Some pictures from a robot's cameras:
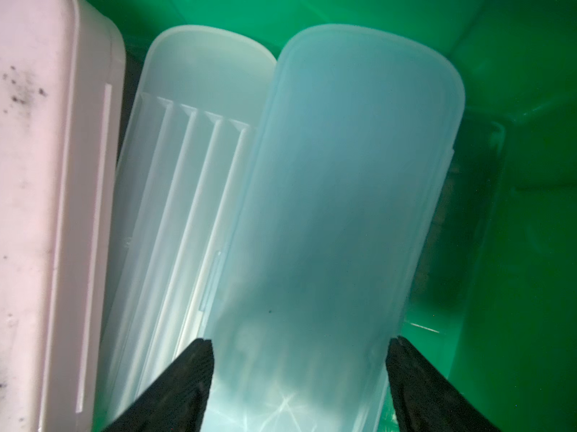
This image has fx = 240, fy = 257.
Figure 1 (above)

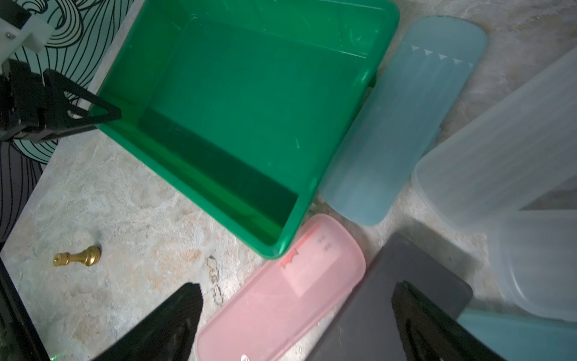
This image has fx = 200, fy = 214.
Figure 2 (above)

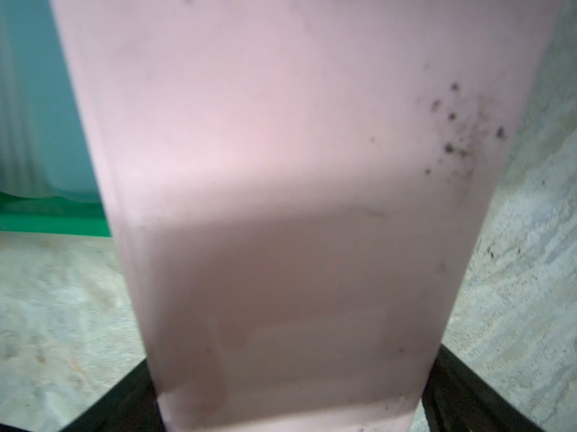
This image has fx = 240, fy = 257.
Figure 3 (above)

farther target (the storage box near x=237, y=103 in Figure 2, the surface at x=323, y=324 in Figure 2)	The storage box near x=237, y=103 in Figure 2
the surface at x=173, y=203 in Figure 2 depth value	29 cm
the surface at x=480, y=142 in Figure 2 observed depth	19 cm
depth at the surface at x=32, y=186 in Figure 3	20 cm
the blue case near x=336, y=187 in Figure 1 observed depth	10 cm
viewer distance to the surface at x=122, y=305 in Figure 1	13 cm
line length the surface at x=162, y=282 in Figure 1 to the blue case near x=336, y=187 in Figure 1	10 cm
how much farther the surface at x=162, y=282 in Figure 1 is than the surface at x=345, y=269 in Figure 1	3 cm
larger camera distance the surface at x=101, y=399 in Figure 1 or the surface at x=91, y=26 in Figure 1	The surface at x=101, y=399 in Figure 1
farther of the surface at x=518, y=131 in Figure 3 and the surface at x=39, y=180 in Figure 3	The surface at x=39, y=180 in Figure 3
